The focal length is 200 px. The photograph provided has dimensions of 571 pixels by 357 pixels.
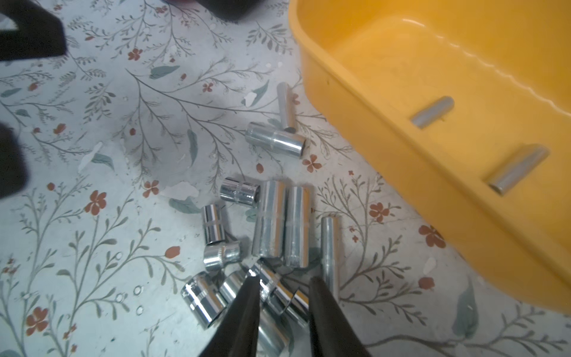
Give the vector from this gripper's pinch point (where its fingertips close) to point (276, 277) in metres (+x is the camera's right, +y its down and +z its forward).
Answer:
(-0.004, 0.008, 0.028)

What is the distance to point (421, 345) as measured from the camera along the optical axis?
0.115 meters

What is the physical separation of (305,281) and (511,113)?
0.202 meters

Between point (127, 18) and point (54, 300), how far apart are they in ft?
0.991

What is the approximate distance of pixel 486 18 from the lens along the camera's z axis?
16.1 cm

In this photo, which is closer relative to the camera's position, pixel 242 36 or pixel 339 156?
pixel 339 156

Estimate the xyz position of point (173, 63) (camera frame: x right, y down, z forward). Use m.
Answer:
(-0.121, -0.115, 0.222)

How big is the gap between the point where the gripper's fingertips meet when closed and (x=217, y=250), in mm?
56

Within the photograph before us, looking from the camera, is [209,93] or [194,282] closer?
[194,282]

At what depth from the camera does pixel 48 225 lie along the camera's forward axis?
162mm

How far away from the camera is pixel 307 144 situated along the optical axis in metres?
0.170

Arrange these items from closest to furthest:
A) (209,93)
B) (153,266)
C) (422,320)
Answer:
(422,320), (153,266), (209,93)

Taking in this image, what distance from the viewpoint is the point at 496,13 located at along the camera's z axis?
0.156 metres

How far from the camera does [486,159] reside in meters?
0.148

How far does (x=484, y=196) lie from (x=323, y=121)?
0.393 feet

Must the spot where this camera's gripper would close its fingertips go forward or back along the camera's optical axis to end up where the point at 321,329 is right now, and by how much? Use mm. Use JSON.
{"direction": "back", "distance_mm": 25}

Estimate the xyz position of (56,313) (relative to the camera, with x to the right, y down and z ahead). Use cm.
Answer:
(-15.6, 8.9, 13.8)

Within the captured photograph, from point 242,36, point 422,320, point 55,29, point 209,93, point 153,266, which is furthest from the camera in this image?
point 242,36

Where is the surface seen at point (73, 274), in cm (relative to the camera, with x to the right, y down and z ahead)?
(-15.3, 6.8, 14.6)

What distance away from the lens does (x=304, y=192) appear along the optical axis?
5.54 inches

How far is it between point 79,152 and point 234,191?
16.5 cm

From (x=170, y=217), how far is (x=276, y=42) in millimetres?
197

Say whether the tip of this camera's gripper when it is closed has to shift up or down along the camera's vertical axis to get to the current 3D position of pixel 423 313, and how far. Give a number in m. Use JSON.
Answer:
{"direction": "down", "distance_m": 0.027}

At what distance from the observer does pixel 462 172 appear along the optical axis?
81 millimetres

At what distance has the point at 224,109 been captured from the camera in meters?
0.192

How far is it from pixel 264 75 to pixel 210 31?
3.90 inches

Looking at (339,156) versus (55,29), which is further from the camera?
(339,156)
